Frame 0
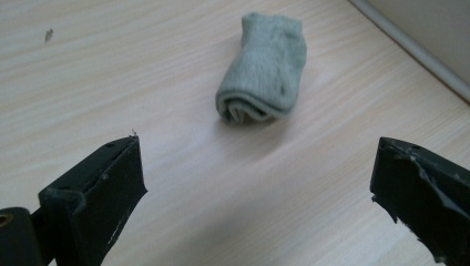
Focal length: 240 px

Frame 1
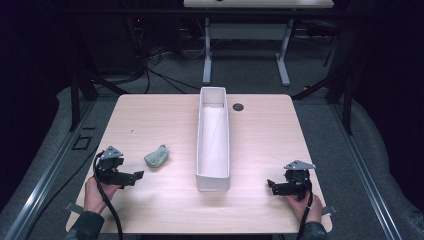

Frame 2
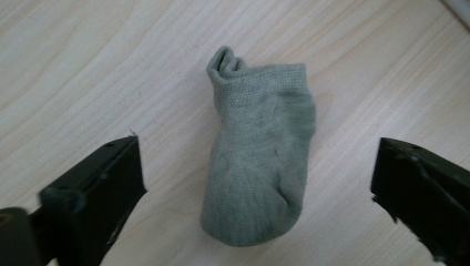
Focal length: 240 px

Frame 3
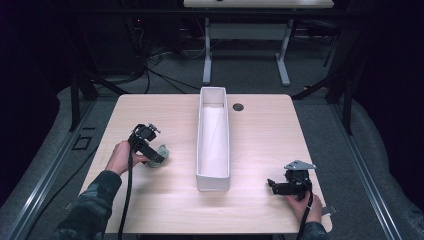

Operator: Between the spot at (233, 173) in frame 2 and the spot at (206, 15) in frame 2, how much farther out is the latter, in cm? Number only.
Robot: 4.2
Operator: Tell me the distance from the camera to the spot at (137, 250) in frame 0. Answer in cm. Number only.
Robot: 13.9
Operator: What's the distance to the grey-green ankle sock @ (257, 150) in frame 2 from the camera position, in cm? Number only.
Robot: 10.8
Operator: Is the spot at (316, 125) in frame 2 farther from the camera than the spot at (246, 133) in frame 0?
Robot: no
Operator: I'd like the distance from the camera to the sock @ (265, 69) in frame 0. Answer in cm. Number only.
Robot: 15.4
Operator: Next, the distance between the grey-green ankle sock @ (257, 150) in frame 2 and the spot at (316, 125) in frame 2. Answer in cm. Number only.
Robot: 5.6
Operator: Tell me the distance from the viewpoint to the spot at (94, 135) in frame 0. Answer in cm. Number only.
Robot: 16.8
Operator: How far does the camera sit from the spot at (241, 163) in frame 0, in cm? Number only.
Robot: 16.7
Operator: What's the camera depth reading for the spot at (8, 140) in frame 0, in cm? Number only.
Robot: 16.2
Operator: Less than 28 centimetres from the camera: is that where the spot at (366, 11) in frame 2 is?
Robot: yes
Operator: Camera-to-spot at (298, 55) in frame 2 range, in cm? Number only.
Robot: 14.8
